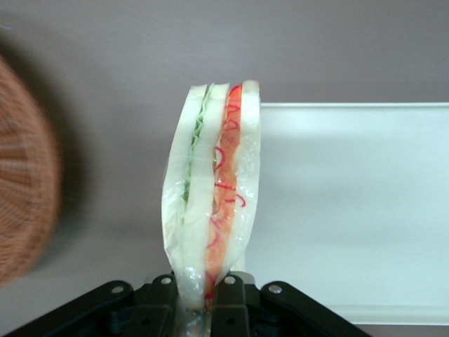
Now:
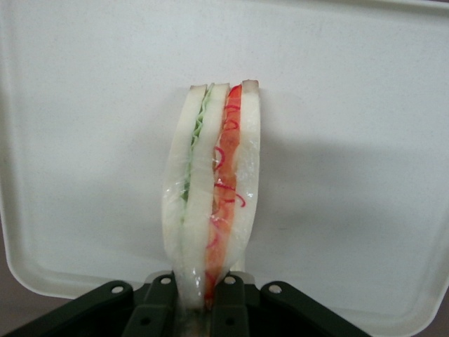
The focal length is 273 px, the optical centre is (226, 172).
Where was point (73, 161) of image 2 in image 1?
[269, 226]
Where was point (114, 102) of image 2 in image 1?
[302, 183]
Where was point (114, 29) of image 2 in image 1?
[306, 137]
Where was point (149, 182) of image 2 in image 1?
[324, 233]
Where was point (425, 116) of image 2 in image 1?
out of view
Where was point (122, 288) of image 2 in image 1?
on the gripper
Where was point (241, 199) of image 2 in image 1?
moved
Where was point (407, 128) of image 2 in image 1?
out of view
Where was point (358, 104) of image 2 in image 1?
out of view
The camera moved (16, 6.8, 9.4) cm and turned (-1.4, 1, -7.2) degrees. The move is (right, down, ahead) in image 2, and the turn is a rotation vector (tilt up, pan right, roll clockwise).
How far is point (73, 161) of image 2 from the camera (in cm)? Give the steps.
In image 1: (269, 226)
Lens distortion: small
With the camera's turn undone = (269, 226) rotated by (1.4, -1, 7.2) degrees = (257, 224)
Disparity in x = 257 - 73 = 184 px
Pixels from centre = 257 - 226 = 31 px
Depth = (focal length * move right - pixels from centre * move ahead) / disparity = (273 * 16 - 31 * 9.4) / 184 = (4368 - 291.4) / 184 = 4076.6 / 184 = 22.2 cm
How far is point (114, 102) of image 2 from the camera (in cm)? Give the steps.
In image 1: (302, 183)
Lens distortion: small
With the camera's turn undone = (302, 183) rotated by (1.4, -1, 7.2) degrees = (295, 185)
Disparity in x = 295 - 114 = 181 px
Pixels from centre = 295 - 226 = 69 px
Depth = (focal length * move right - pixels from centre * move ahead) / disparity = (273 * 16 - 69 * 9.4) / 181 = (4368 - 648.6) / 181 = 3719.4 / 181 = 20.5 cm
